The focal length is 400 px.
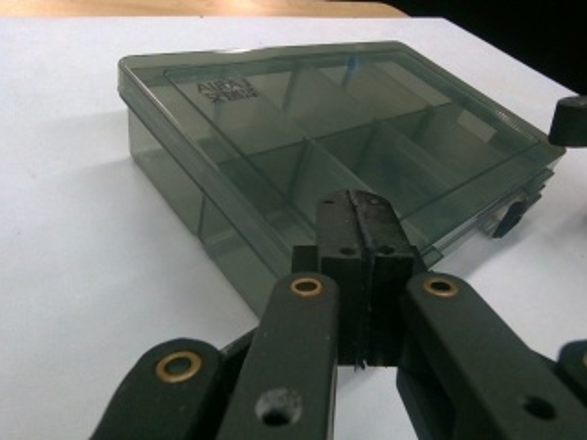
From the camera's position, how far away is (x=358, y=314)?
0.257ft

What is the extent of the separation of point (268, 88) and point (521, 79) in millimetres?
398

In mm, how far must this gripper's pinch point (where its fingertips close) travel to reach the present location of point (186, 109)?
81

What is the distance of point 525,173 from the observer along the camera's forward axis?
188 millimetres

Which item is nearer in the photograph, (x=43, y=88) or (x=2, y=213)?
(x=2, y=213)

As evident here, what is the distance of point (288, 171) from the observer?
16.5cm

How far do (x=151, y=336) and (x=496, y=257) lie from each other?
6.86 inches

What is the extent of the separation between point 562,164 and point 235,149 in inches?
11.79

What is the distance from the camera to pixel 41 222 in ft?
0.50

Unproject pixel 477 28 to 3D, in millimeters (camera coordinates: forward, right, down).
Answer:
(1036, 491, -511)

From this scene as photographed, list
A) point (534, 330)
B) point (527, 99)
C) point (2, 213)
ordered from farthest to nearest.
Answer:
point (527, 99) > point (534, 330) > point (2, 213)

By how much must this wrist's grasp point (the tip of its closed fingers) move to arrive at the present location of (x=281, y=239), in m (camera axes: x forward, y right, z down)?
(0.007, -0.017, 0.004)

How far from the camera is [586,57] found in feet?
2.82

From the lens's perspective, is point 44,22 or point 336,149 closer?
point 336,149

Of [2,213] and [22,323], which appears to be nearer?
[22,323]

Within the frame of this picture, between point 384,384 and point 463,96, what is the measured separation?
0.596 ft

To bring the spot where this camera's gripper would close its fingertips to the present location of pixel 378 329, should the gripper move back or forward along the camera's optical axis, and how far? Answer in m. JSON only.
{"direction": "back", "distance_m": 0.031}

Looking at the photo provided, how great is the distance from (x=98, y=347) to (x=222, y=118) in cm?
9.1

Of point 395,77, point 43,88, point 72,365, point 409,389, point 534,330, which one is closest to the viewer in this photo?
point 409,389

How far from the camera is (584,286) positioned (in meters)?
0.21

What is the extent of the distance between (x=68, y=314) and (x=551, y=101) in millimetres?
487

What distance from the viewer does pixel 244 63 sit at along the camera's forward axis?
0.20 m

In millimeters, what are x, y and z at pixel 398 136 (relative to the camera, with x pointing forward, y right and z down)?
(187, 50, -40)

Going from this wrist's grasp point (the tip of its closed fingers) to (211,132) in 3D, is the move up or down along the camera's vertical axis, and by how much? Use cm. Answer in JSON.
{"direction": "up", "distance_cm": 3.3}

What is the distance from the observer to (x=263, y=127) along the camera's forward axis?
0.16 m

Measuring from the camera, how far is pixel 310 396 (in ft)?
0.16

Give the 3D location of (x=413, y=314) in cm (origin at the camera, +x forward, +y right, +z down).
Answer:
(6.8, 2.1, 1.6)
